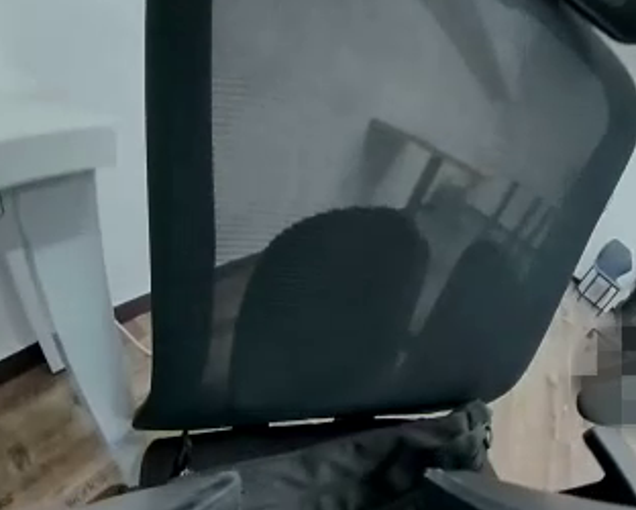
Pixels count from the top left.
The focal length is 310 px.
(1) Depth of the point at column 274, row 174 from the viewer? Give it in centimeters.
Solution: 21 centimeters
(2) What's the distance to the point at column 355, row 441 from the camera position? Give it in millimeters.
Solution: 297 millimeters
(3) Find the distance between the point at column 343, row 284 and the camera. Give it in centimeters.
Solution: 24 centimeters
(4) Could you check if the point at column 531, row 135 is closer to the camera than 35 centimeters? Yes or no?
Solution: yes
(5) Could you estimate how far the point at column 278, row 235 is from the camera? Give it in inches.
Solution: 9 inches
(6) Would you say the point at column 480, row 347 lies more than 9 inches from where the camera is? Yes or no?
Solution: yes
